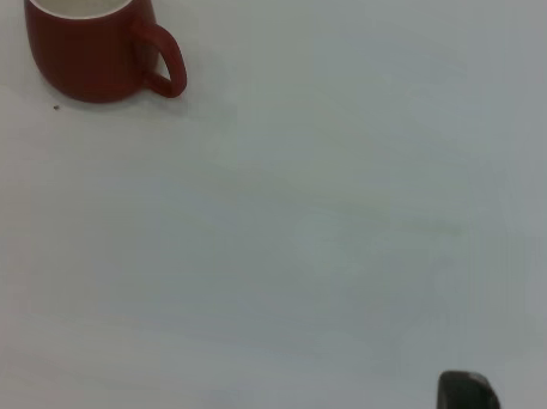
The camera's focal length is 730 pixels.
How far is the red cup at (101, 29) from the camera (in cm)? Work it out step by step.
True size ~ 9.8 cm
Edge pixels: (37, 62), (151, 5)
Size in the image = sqrt((151 - 37)**2 + (62 - 5)**2) = 127 px
Depth = focal length * true size / size in the image = 730 * 9.8 / 127 = 56.3 cm
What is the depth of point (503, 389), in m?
0.49
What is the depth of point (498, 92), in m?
0.63
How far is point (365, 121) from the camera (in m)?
0.60
